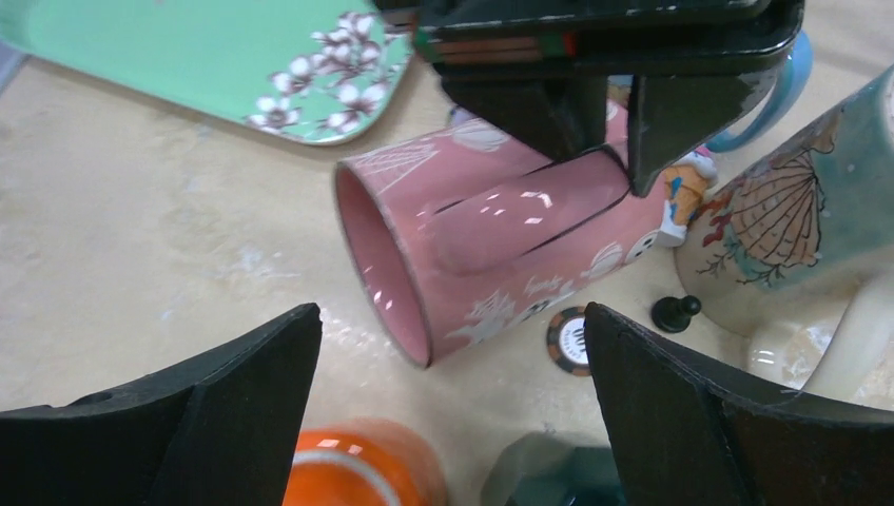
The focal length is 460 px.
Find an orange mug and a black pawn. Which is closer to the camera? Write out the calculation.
Orange mug: at (364, 463), depth ≈ 16.7 cm
Black pawn: at (675, 310), depth ≈ 25.5 cm
Comparison: 16.7 < 25.5
Closer to the camera: orange mug
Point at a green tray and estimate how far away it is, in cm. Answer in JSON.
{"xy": [287, 65], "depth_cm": 32.3}
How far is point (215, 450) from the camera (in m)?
0.083
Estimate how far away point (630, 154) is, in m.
0.112
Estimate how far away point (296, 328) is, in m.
0.124
